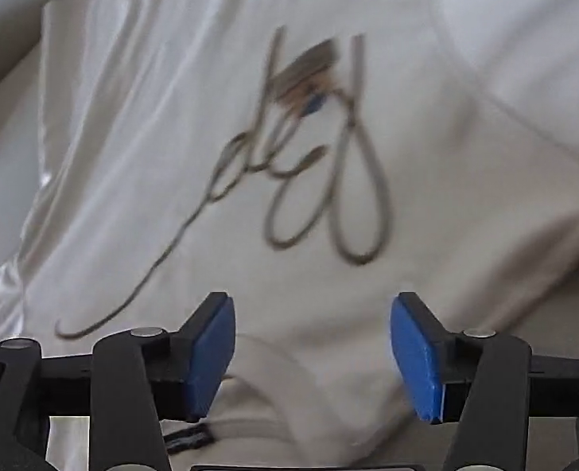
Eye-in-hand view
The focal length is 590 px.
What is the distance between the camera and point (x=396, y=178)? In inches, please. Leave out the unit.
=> 11.2
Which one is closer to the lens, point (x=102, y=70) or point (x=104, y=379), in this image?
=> point (x=104, y=379)
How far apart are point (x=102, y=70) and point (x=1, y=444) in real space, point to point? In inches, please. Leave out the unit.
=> 20.4
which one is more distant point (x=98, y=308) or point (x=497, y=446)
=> point (x=98, y=308)
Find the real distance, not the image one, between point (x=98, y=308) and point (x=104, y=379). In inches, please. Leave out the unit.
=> 13.1
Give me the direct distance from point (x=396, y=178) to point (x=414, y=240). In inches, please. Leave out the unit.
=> 1.5
